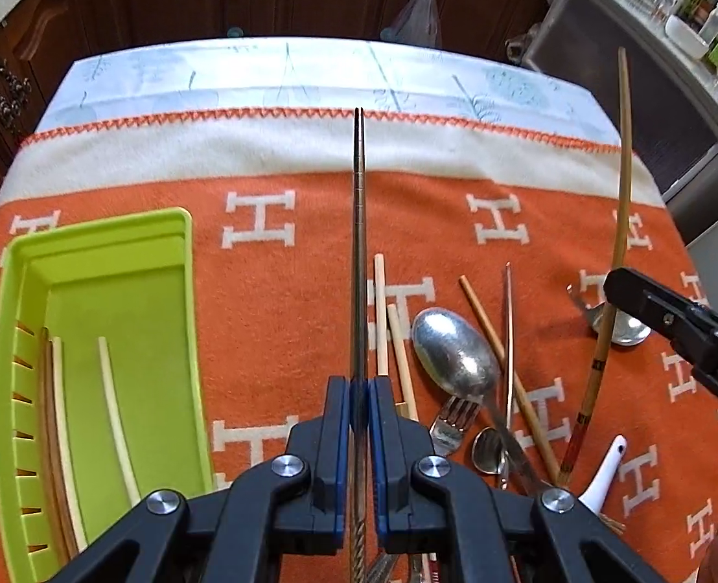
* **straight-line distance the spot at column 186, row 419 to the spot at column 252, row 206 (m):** 0.14
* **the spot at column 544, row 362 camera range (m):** 0.25
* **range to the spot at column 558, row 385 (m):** 0.24
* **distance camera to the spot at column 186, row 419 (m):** 0.19
